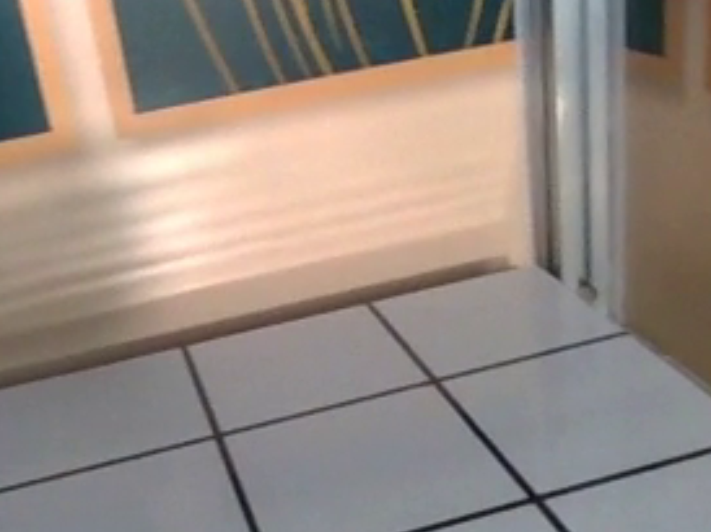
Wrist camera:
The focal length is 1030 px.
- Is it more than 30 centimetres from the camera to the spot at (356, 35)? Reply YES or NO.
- YES.
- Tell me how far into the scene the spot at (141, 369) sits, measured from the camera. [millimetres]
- Approximately 504 millimetres.
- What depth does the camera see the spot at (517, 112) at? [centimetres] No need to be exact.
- 58 centimetres, roughly.
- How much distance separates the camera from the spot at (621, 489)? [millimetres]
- I'd estimate 372 millimetres.
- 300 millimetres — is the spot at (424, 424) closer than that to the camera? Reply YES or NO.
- NO.
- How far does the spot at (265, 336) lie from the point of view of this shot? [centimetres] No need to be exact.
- I'd estimate 52 centimetres.
